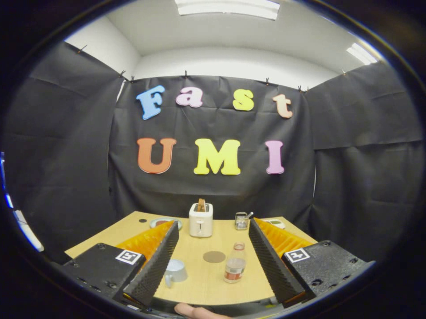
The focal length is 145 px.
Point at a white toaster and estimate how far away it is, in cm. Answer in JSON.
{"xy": [201, 219], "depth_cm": 64.4}
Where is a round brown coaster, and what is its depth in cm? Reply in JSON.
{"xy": [214, 256], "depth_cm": 47.2}
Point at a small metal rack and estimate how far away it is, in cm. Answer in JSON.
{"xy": [241, 220], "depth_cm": 75.9}
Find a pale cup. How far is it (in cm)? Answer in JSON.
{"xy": [176, 270], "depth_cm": 30.1}
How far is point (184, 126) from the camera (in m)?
1.07
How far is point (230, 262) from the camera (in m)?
0.30
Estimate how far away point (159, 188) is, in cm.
101.5
